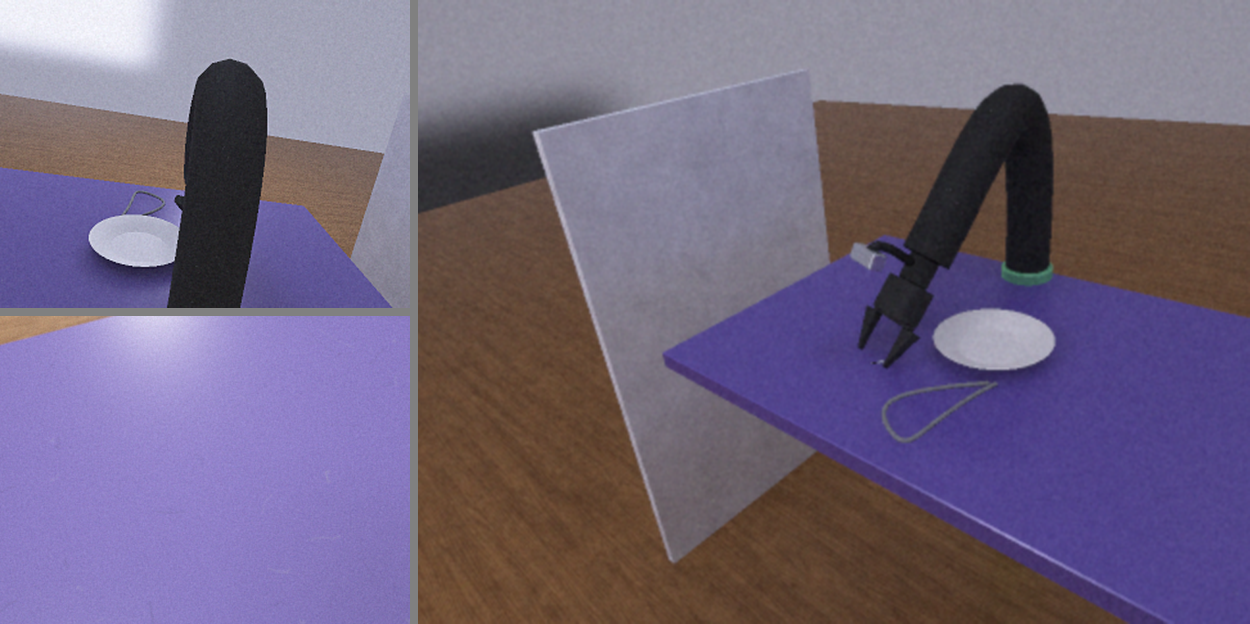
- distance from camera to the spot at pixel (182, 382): 19.4 centimetres
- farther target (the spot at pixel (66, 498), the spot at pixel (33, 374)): the spot at pixel (33, 374)
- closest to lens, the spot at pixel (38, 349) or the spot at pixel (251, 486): the spot at pixel (251, 486)
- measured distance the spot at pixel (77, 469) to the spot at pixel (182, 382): 6.1 centimetres
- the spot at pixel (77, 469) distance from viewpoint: 17.6 centimetres
